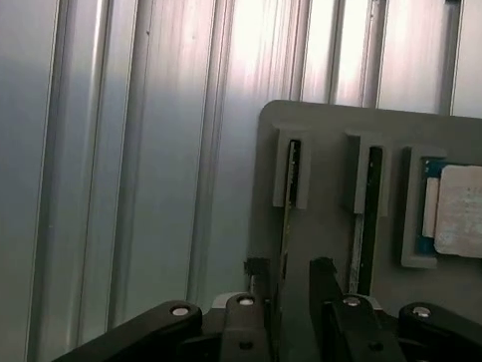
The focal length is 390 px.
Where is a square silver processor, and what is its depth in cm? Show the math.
Pixel: (475, 206)
Edge pixels: (469, 256), (478, 167)
Size in the image = sqrt((478 - 469)^2 + (256 - 167)^2) = 89 px
Actual size ≈ 4.3 cm
Depth = focal length * actual size / size in the image = 390 * 4.3 / 89 = 18.8 cm
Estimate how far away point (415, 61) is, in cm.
20.3
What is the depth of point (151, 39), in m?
0.202
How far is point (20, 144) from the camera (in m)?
0.198
